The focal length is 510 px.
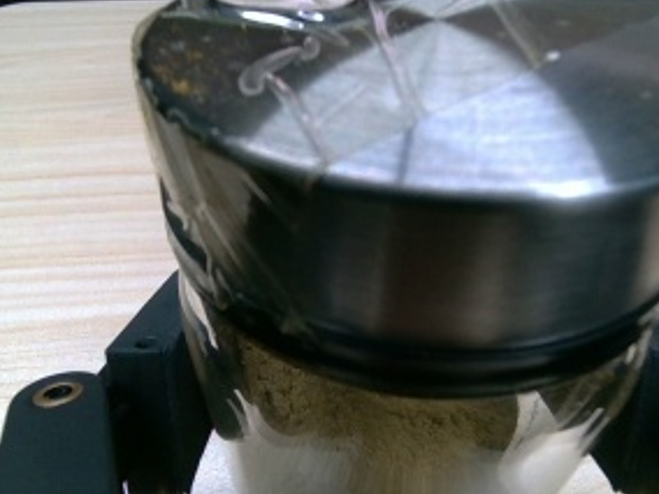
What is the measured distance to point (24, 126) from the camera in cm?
25.5

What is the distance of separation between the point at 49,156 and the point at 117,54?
120 millimetres

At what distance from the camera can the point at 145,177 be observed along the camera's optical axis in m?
0.224

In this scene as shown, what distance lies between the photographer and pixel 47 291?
0.567 feet

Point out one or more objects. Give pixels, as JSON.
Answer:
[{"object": "brushed-steel lid", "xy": [451, 149]}]

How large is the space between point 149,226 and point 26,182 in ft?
0.219

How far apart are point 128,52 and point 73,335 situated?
9.11 inches

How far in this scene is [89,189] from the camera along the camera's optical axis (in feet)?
0.711

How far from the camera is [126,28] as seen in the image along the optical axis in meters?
0.357

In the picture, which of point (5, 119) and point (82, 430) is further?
point (5, 119)

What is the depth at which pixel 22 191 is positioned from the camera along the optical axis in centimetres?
21.5

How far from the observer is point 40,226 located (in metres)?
0.198

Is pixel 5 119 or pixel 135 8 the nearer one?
pixel 5 119

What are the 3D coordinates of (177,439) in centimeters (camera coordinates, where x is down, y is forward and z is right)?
(2.8, 7.4, -2.2)

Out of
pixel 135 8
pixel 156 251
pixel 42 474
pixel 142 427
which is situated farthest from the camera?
pixel 135 8

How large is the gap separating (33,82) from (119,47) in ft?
0.207

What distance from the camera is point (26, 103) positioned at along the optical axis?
0.273 metres

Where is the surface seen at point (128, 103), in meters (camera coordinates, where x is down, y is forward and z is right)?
(-0.078, 0.275, -0.109)
